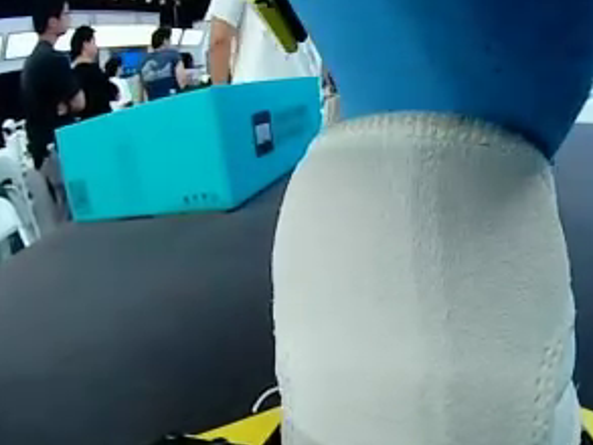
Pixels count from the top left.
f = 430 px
[request] What's the distance to the spot at column 353, row 156 from the camera position? Report lengths in cm.
[reply] ~6.8 centimeters
[request] I want to know how far the spot at column 114, row 150 is from the spot at column 110, row 318. Report lengths in cm.
[reply] ~30.0 centimeters
[request] What's farther from the viewpoint: the spot at column 474, row 284 or the spot at column 114, row 150?
[reply] The spot at column 114, row 150
[request] Is it the spot at column 148, row 124 or the spot at column 110, row 318 that's farther from the camera?
[reply] The spot at column 148, row 124
